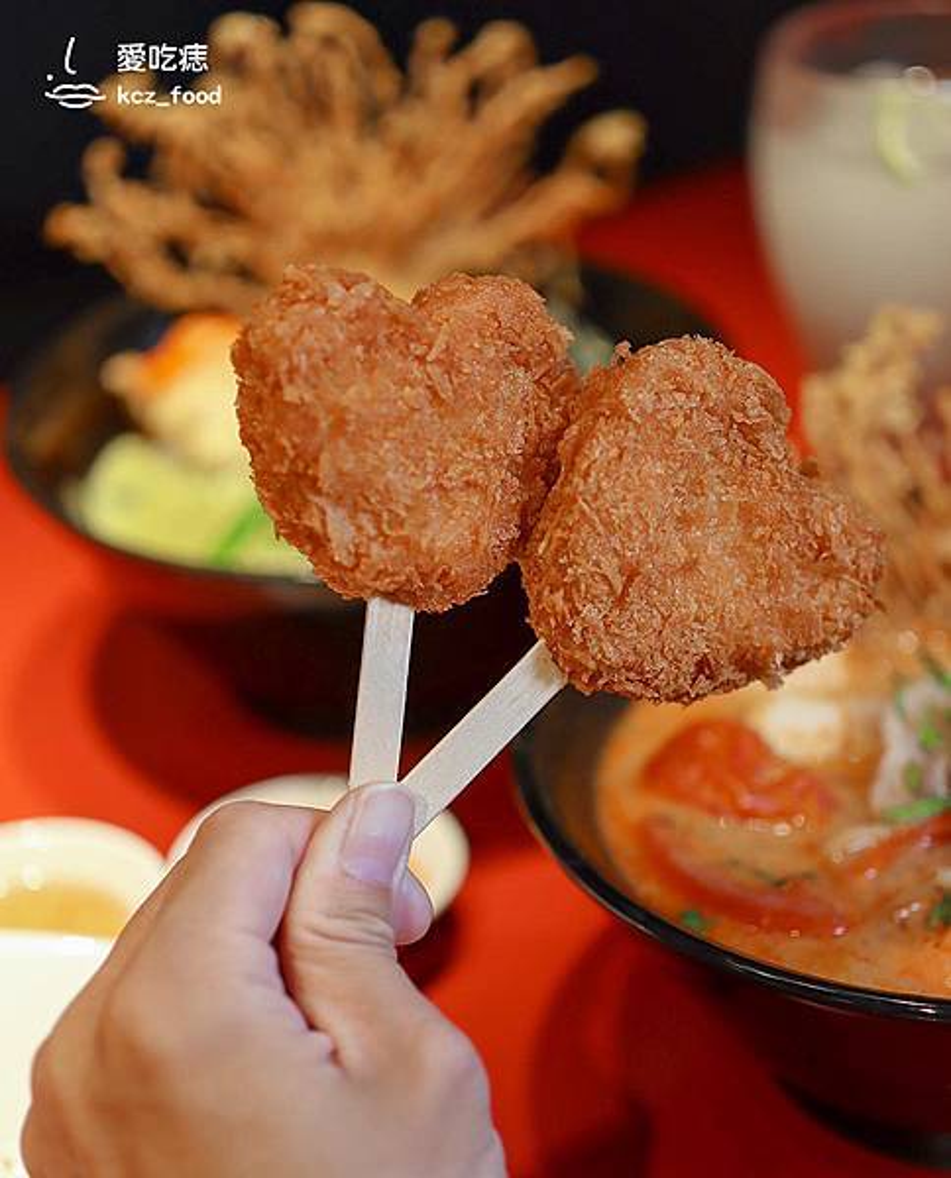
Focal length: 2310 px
Sanity check: how long is the orange food piece at 733,888 really (millimeters)? 54
the heart-shaped fried cutlet at 692,535 how wide
Use millimeters. 73
Find the true width of the flat wooden stick at 484,733. Use millimeters. 10
What's the z-distance of the flat wooden stick at 484,733 from the camera (millimeters)? 468
Depth estimate for the orange food piece at 733,888, please. Use millimeters. 566
